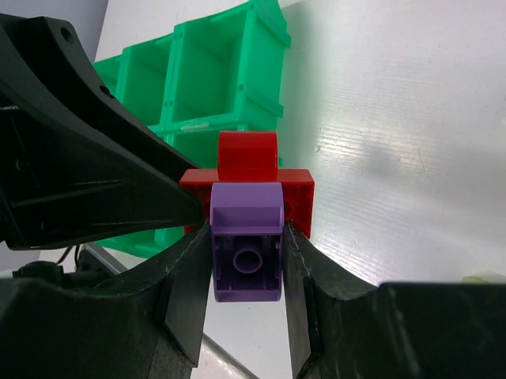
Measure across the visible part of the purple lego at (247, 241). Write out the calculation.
Actual size ≈ 5.7 cm
Opposite edges: (247, 183), (247, 301)
Size in pixels = 301 − 183 = 118 px
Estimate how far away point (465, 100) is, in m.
0.267
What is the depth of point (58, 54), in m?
0.150
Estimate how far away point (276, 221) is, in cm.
13.4
